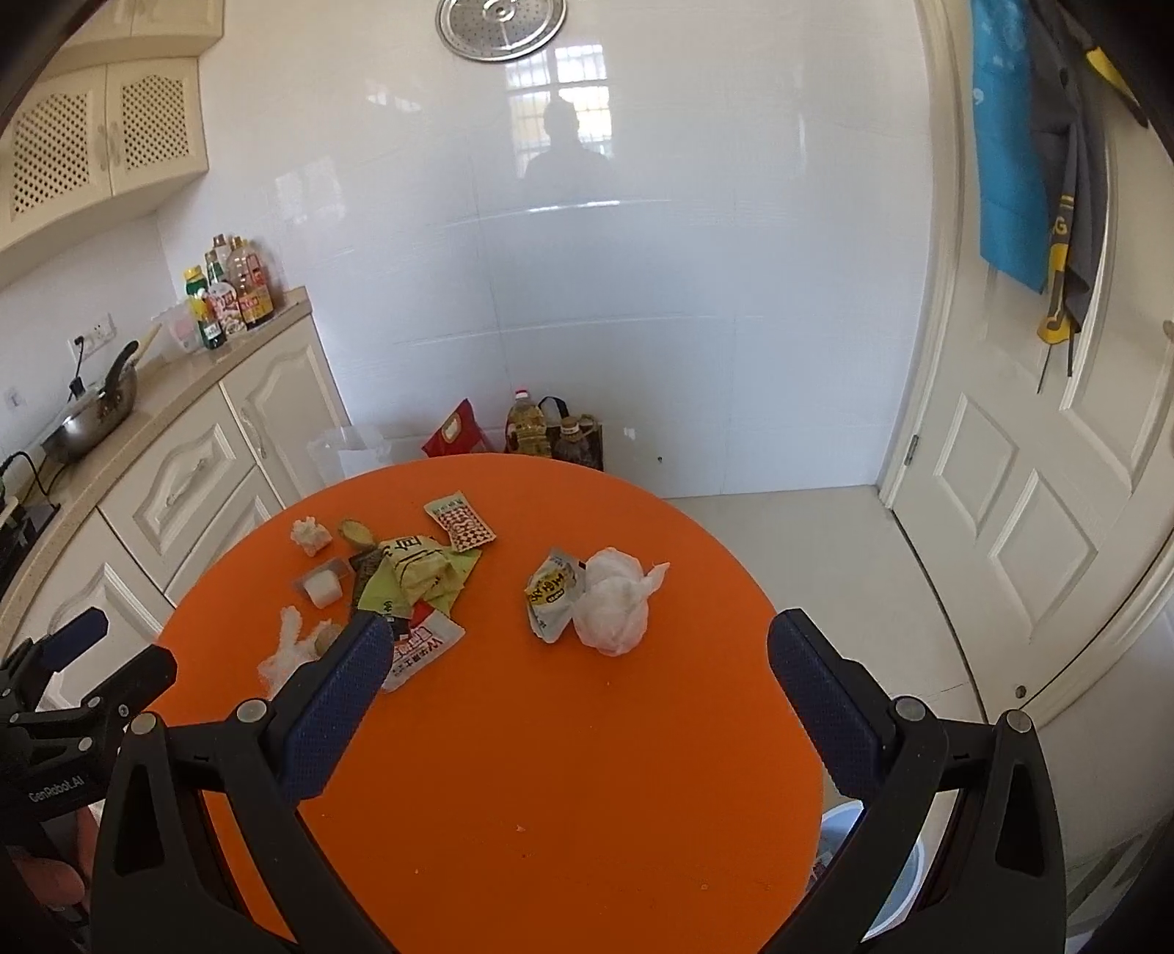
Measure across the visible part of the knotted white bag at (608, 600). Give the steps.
Actual size ≈ 4.0 cm
Edges: (584, 594), (648, 612)
Size in the image = √((648 - 584)² + (612 - 594)²) = 66 px
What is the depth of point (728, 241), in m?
0.912
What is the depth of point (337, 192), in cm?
83.9
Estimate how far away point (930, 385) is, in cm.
95.8
